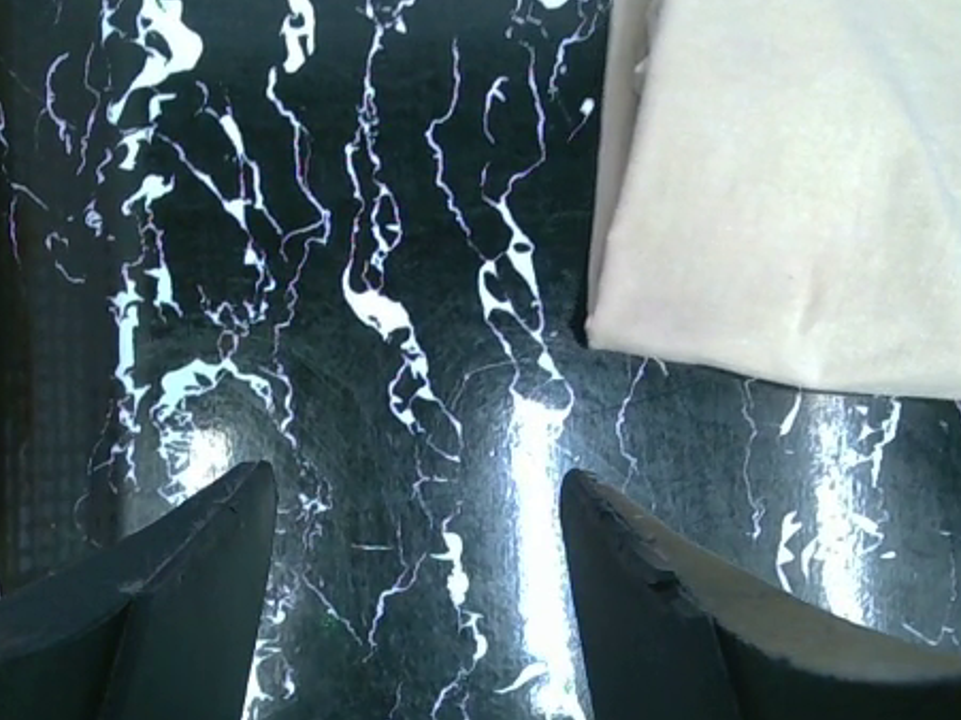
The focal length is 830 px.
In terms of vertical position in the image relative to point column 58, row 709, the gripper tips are further up.
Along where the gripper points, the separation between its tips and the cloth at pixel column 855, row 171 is 0.19 m.
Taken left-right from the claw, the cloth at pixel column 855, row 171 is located 0.17 m to the right.
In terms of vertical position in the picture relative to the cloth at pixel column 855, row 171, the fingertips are further down.
